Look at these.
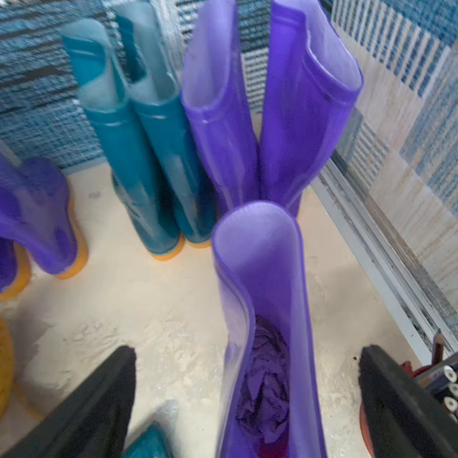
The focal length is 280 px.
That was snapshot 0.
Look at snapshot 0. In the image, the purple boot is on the right.
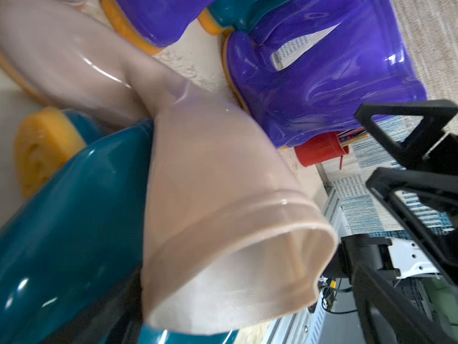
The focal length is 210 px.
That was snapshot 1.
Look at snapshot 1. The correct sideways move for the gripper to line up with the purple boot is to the right.
